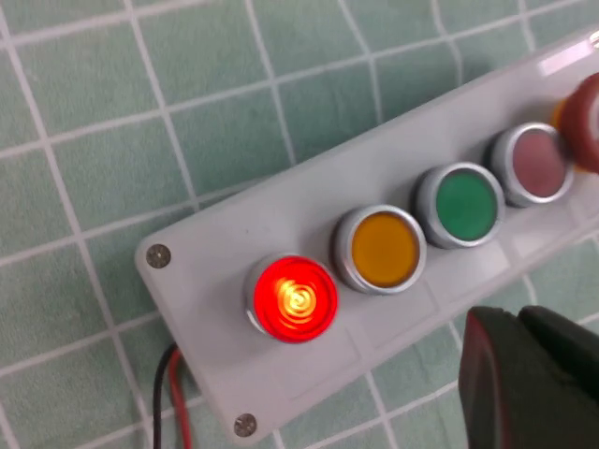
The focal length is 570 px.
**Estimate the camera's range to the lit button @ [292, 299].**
about 15.6 centimetres

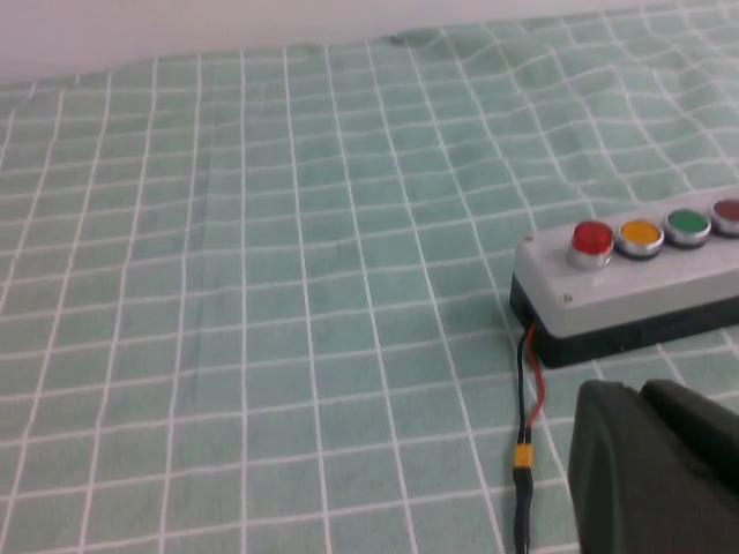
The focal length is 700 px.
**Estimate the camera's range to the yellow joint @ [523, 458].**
about 42.0 centimetres

